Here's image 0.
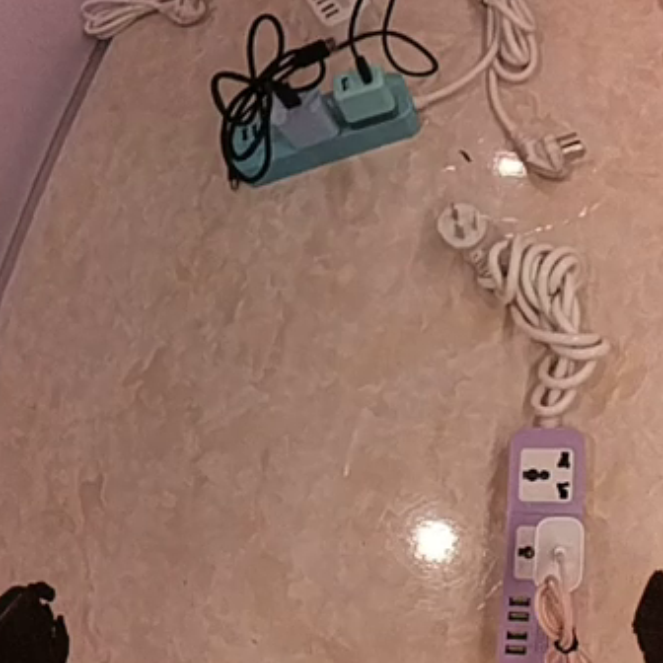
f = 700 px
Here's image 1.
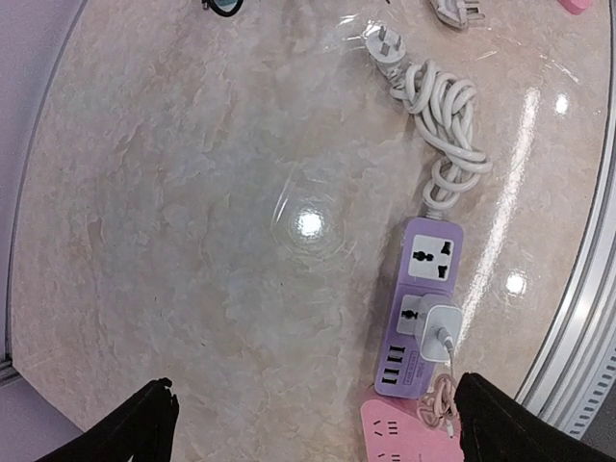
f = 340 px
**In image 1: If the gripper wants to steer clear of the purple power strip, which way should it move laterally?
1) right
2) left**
2)

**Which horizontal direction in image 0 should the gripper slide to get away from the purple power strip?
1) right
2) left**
2)

